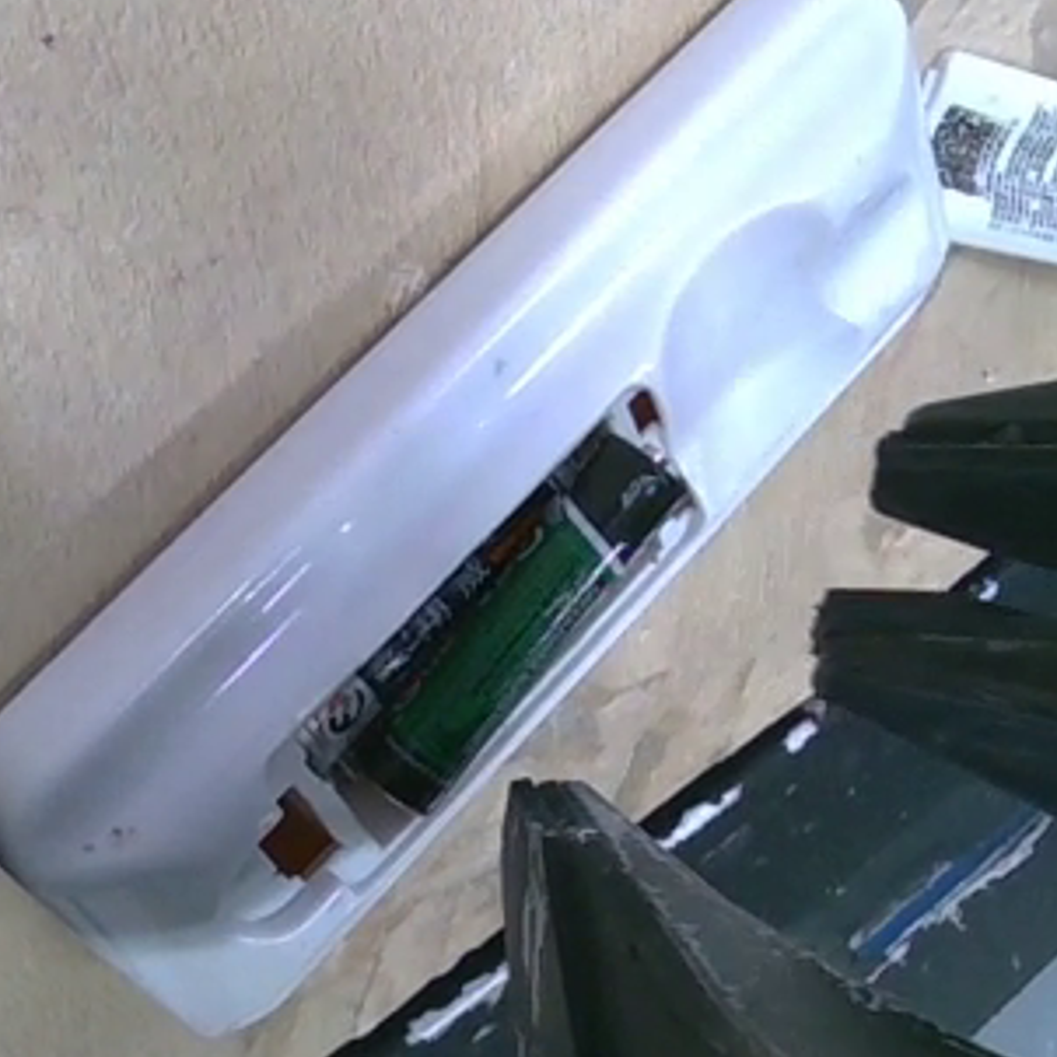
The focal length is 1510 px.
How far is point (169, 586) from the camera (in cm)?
13.8
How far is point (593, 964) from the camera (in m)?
0.110
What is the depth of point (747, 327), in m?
0.160
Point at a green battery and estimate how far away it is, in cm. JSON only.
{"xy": [617, 495], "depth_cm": 15.3}
